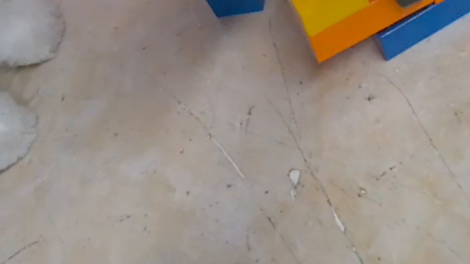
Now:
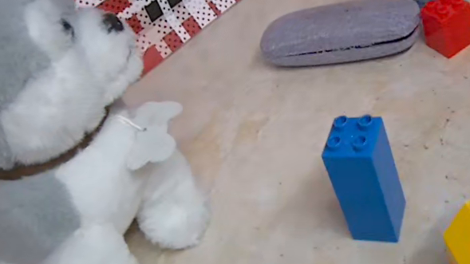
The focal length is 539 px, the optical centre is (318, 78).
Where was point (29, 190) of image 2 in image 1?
out of view
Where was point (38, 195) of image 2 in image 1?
out of view
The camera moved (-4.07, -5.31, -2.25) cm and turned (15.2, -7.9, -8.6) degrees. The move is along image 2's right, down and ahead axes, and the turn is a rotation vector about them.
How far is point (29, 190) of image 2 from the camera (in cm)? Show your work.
In image 1: out of view, so can't triangulate
Estimated depth ≈ 31.5 cm
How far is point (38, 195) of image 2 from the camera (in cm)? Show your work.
In image 1: out of view, so can't triangulate
Estimated depth ≈ 31.6 cm
